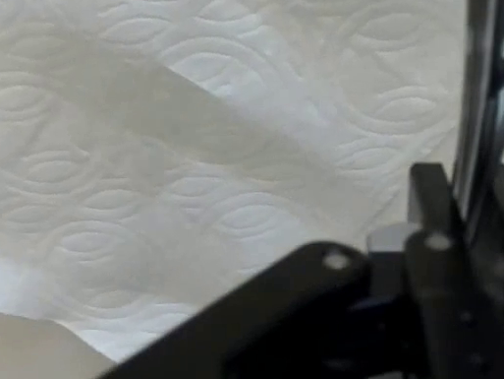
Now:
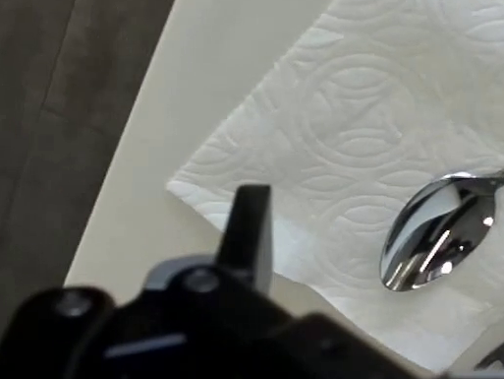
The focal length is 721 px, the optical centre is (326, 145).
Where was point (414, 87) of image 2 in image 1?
[77, 101]
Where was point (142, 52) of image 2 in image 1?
hidden
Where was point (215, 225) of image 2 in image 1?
out of view
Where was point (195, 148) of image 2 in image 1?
out of view
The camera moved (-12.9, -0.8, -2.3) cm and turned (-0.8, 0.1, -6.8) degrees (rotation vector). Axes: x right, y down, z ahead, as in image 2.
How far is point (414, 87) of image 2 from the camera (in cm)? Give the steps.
In image 1: (77, 101)
Lens distortion: small
Without the rotation = (77, 101) rotated by (0.8, -0.1, 6.8) degrees = (83, 62)
Shift in x = 83 - 414 = -331 px
Pixels from centre = 83 - 326 = -243 px
Depth = (focal length * move right - pixels from centre * move ahead) / shift = (721 * (-12.9) - (-243) * (-2.3)) / (-331) = (-9300.9 - 558.9) / (-331) = -9859.8 / (-331) = 29.8 cm
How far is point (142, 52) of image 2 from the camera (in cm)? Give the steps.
In image 1: hidden, so can't triangulate
Estimated depth ~ 127.5 cm
